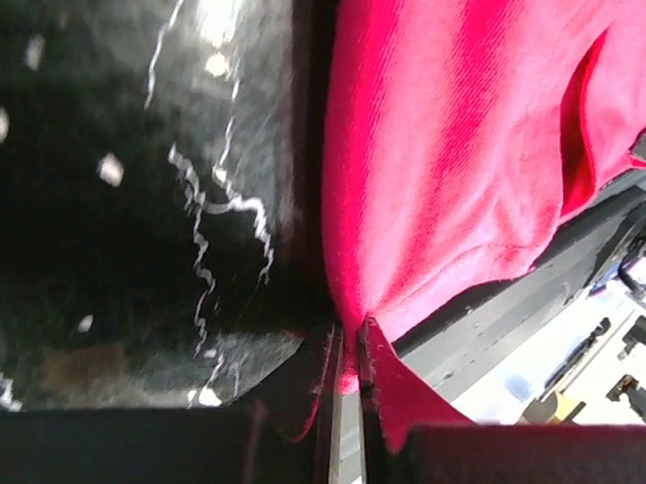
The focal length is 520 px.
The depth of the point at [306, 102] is 9.1 cm.
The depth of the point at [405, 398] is 8.3 cm.
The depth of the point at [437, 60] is 10.6 cm.
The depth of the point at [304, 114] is 9.3 cm.
